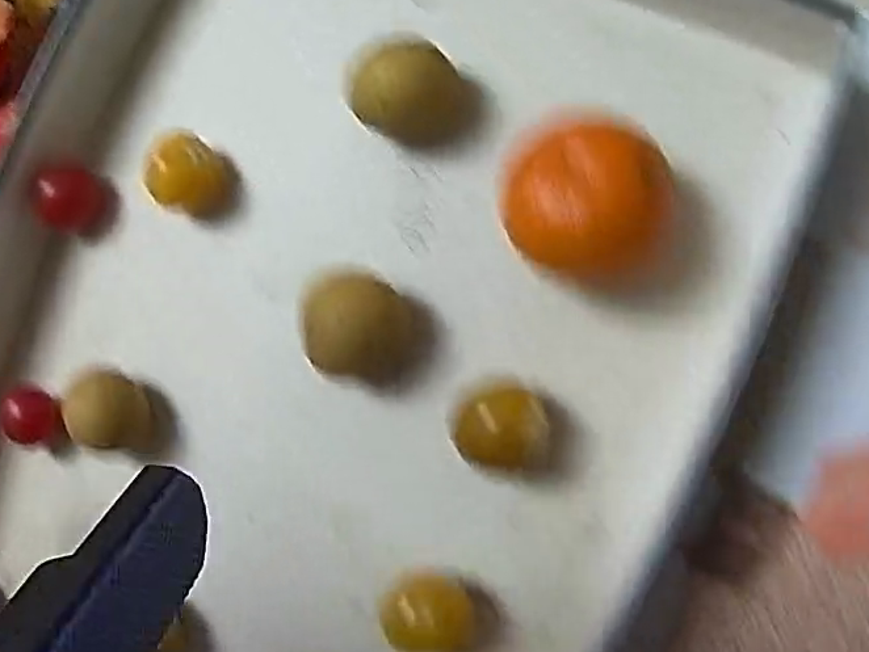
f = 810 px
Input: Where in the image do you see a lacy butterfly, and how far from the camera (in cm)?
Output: Lacy butterfly not found.
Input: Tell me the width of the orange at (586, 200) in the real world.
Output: 3.8 cm.
